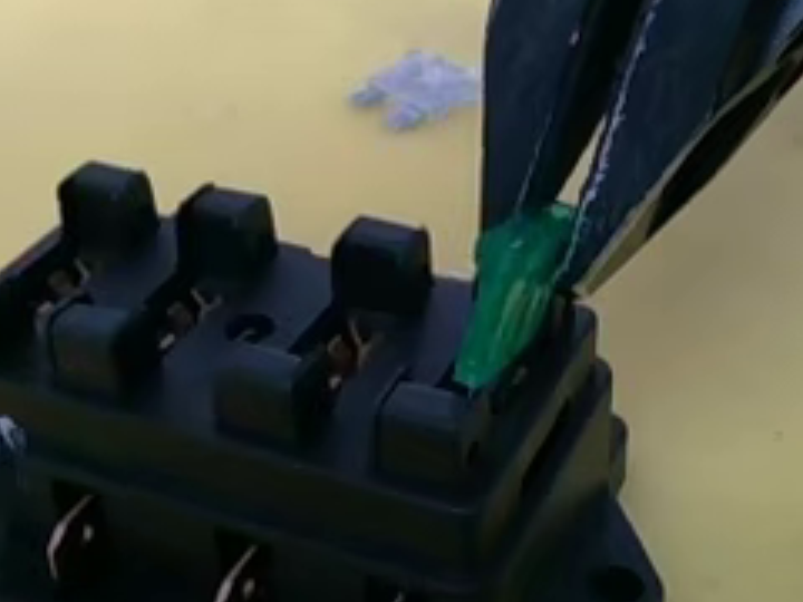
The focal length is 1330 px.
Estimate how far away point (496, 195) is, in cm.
12.0
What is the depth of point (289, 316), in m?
0.13
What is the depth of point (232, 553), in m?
0.12
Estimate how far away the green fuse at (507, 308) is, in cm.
11.8
